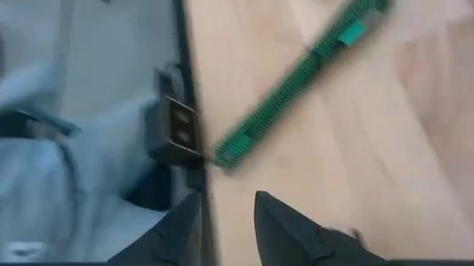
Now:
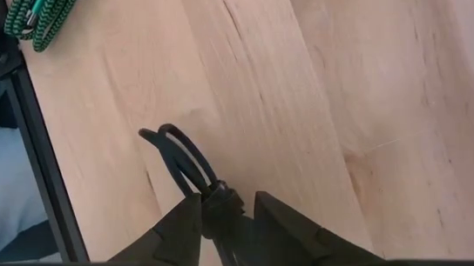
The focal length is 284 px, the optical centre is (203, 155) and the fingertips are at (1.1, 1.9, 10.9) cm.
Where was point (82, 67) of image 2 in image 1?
[253, 185]
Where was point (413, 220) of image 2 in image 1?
out of view
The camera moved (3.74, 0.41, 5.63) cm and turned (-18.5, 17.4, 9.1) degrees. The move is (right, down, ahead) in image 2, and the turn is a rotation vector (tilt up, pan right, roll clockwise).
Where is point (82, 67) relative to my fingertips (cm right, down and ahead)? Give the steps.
In image 1: (253, 185)
Lens distortion: small
With the camera's turn undone = (253, 185) rotated by (18.5, -17.4, -9.1) degrees = (162, 91)
Disparity in x = 162 − 82 = 80 px
Pixels from centre = 162 − 203 = -41 px
Depth = (focal length × move right − pixels from centre × move ahead) / disparity = (284 × 3.74 − (-41) × 5.63) / 80 = (1062.16 − (-230.83)) / 80 = 1292.99 / 80 = 16.2 cm
Right of the camera = (x − centre x) × depth / focal length = (82 − 203) × 16.2 / 284 = -6.9 cm
Down from the camera = (y − centre y) × depth / focal length = (67 − 155) × 16.2 / 284 = -5.0 cm
Offset = (right, down, depth) − fingertips = (-6.9, -5.0, 16.2) − (1.1, 1.9, 10.9) = (-8.0, -6.9, 5.3) cm
Between the fingers? no
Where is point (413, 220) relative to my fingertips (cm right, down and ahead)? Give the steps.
In image 1: out of view, so can't triangulate
Depth by eye ≈ 11.3 cm
Right of the camera = (x − centre x) × depth / focal length = (413 − 203) × 11.3 / 284 = 8.4 cm
Down from the camera = (y − centre y) × depth / focal length = (220 − 155) × 11.3 / 284 = 2.6 cm
Offset = (right, down, depth) − fingertips = (8.4, 2.6, 11.3) − (1.1, 1.9, 10.9) = (7.3, 0.7, 0.4) cm
Between the fingers? no
